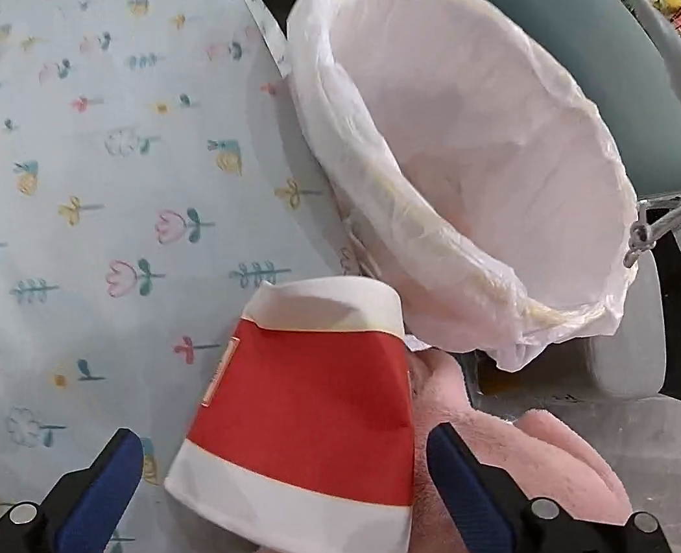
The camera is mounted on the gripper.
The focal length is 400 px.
Identify whichever of the point at x=309, y=246 and the point at x=491, y=26 lies farther from the camera.
The point at x=491, y=26 is farther.
what depth is the point at x=425, y=167 at
Roughly 41.0 centimeters.
In this image, which is closer: the point at x=501, y=479 or the point at x=525, y=227?
The point at x=501, y=479, I think.
